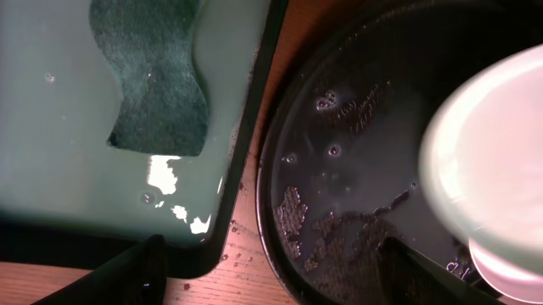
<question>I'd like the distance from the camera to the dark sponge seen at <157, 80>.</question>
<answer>Looks like 188 millimeters.</answer>
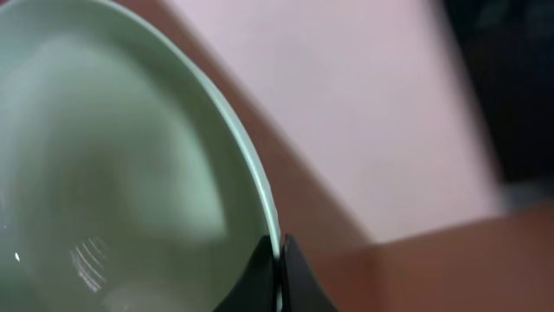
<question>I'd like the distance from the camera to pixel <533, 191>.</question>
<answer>Looks like 669 millimeters.</answer>
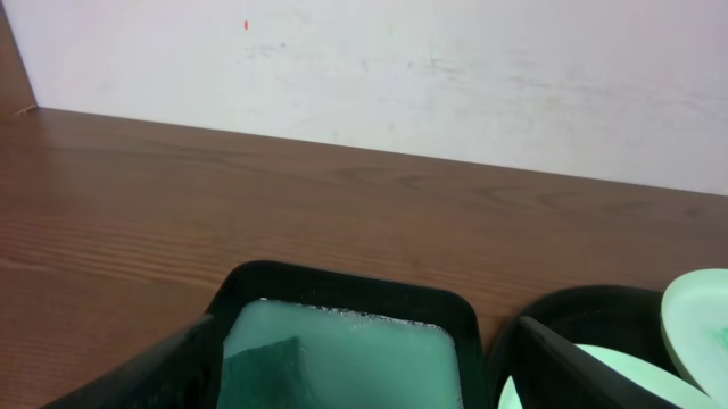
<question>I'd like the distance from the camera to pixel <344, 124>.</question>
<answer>Looks like 580 millimeters.</answer>
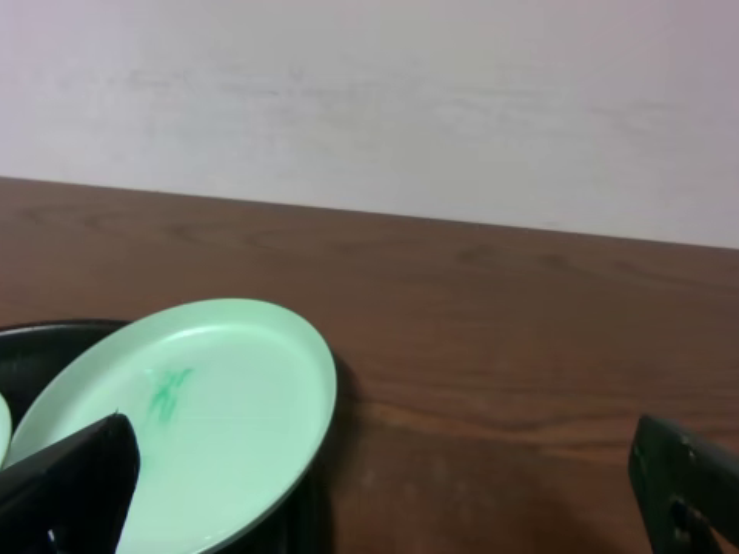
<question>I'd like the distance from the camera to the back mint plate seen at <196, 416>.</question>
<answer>Looks like 298 millimeters.</answer>
